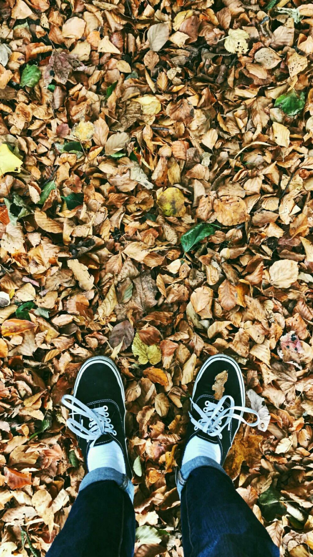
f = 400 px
From the viewpoint of this shot, is the spot at pixel (280, 192) under 120 cm away?
1. No
2. Yes
Answer: 2. Yes
From where this photo was taken, how far away is the white shoelace located at (219, 416)?
1. 76.1 cm
2. 37.9 cm
3. 18.9 cm
4. 9.4 cm
Answer: 1. 76.1 cm
From where this photo was taken, how far away is the white sock located at (106, 457)?
1. 151.4 cm
2. 70.1 cm
3. 327.1 cm
Answer: 2. 70.1 cm
